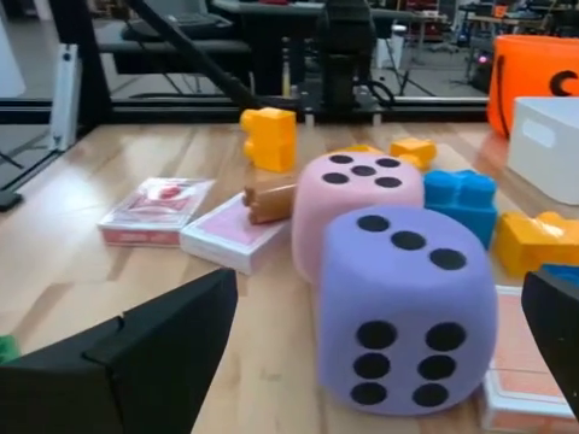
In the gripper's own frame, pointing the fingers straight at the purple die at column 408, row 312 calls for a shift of 0.015 m to the right and 0.036 m down.
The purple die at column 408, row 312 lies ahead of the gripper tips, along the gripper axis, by 0.040 m.
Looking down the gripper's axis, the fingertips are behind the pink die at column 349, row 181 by 0.145 m.
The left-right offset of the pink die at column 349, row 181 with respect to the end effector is 0.009 m to the left.
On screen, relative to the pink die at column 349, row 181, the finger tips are lower.
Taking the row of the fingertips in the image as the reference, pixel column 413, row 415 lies below it.
